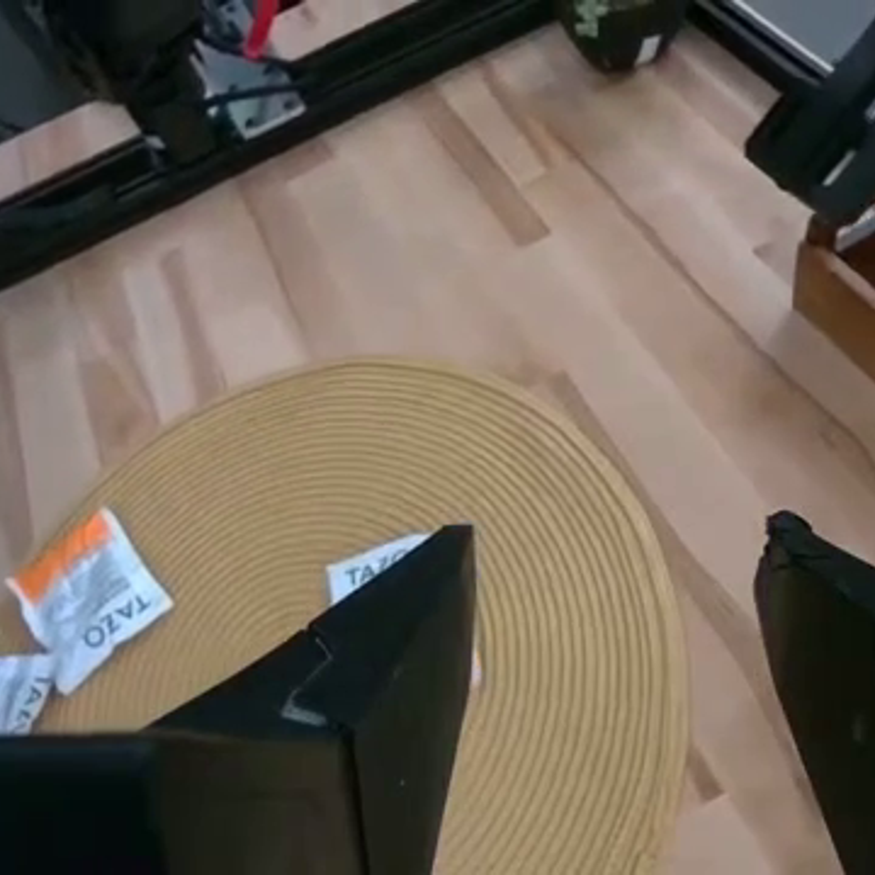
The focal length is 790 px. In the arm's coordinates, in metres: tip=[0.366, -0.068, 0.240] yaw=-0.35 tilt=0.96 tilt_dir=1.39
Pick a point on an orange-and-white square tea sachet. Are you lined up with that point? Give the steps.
Orange-and-white square tea sachet: pixel (91, 594)
Where the gripper would land if lowered vertically: (725, 811)
Error right in the picture ≈ -0.311 m
Error up in the picture ≈ 0.107 m
Picture right, in the arm's axes = (cos(yaw), sin(yaw)) = (cos(-0.35), sin(-0.35)) = (0.939, -0.343)
Picture up, in the arm's axes = (-sin(yaw), cos(yaw)) = (0.343, 0.939)
Move = error right · picture right + error up · picture up = -0.311 · (0.939, -0.343) + 0.107 · (0.343, 0.939) = (-0.255, 0.207) m
Goal = tip + move = (0.366, -0.068) + (-0.255, 0.207) = (0.111, 0.139) m
Length of the move = √((-0.255)² + 0.207²) = 0.328 m
Lined up (within 0.02 m)? 0.328 ≥ 0.02, so no
